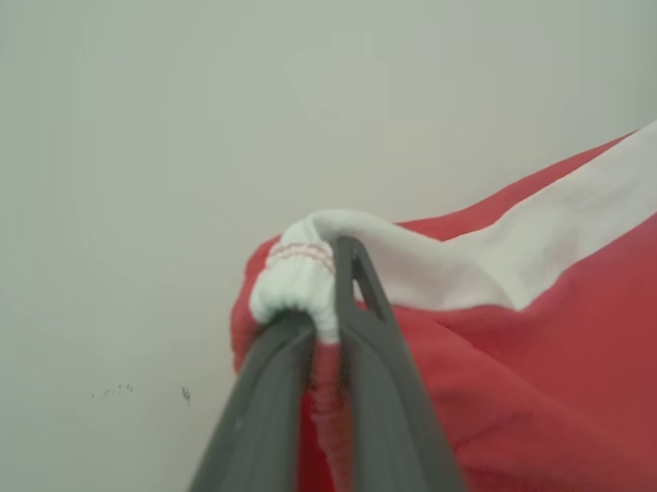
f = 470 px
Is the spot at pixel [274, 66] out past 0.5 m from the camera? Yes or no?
no
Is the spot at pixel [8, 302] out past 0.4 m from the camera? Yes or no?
no
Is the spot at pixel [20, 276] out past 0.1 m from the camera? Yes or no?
yes
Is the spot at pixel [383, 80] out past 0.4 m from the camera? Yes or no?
no
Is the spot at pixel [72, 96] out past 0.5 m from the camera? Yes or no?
no
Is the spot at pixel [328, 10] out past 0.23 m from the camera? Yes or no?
yes
